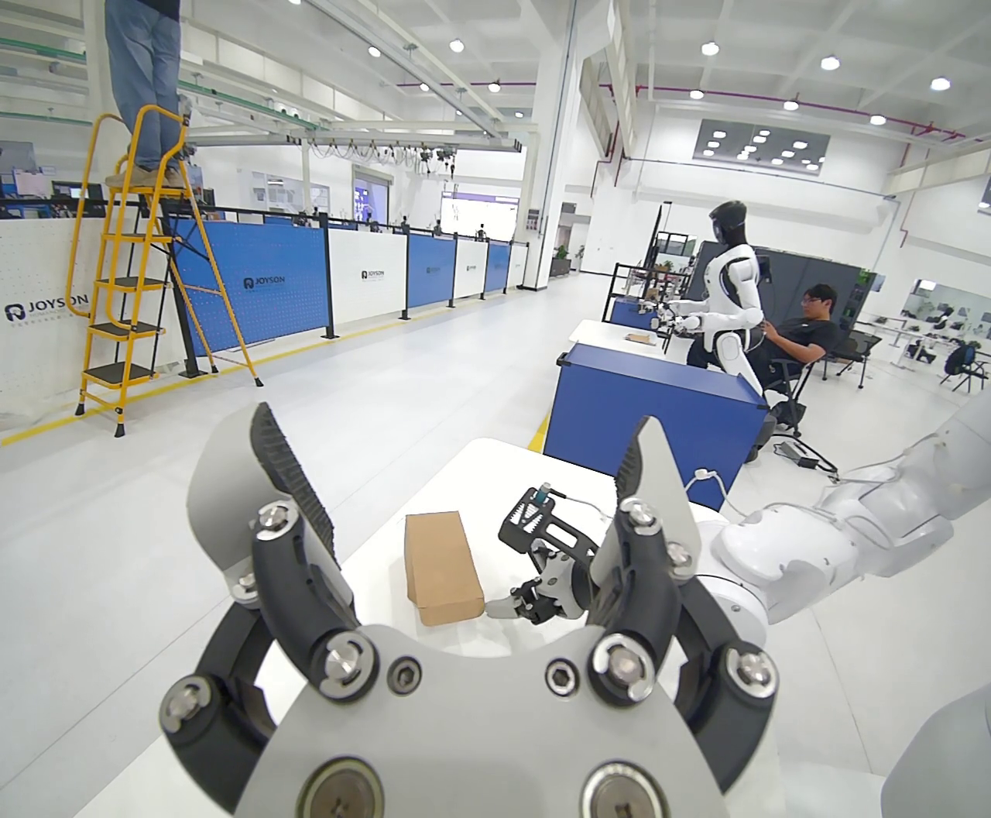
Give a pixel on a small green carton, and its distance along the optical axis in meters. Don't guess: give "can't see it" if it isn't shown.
can't see it

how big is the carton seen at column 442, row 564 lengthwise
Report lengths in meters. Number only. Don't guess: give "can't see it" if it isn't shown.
0.155

